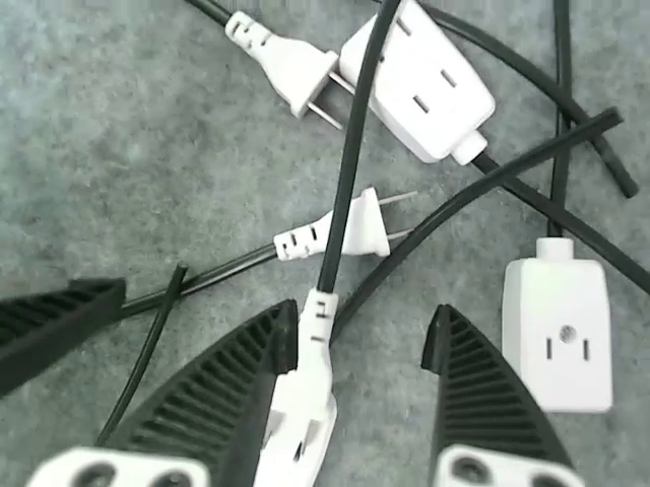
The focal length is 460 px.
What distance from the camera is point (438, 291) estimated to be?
0.170 m

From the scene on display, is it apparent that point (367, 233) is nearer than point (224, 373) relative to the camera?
No

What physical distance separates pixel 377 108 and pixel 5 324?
0.401 ft

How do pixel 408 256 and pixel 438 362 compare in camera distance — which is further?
pixel 408 256

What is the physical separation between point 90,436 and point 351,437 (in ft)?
0.322

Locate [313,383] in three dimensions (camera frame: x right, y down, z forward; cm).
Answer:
(-0.7, 4.6, 15.0)

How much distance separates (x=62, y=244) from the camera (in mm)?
170

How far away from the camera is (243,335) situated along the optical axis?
0.111 meters

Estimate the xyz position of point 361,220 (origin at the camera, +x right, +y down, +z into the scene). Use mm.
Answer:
(9, -8, 156)

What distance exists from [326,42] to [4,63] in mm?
119

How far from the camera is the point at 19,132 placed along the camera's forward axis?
0.168 metres

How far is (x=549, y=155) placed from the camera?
0.153m

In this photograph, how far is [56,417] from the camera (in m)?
0.172

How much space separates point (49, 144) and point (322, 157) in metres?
0.100

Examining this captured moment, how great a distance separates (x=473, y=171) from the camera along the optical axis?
0.168 m

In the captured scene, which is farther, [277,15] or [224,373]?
[277,15]

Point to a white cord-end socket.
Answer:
(306,411)

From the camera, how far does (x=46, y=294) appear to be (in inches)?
4.57
